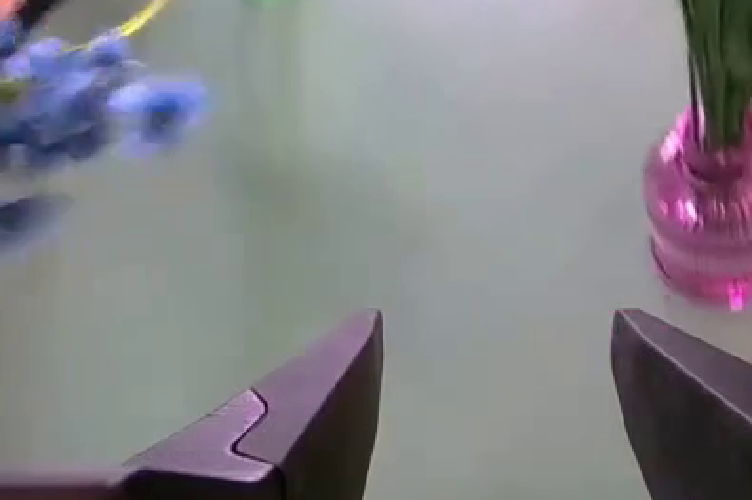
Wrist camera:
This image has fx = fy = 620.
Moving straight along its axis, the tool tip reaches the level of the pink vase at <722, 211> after 13 centimetres.
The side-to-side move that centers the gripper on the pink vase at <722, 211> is 9 centimetres right.
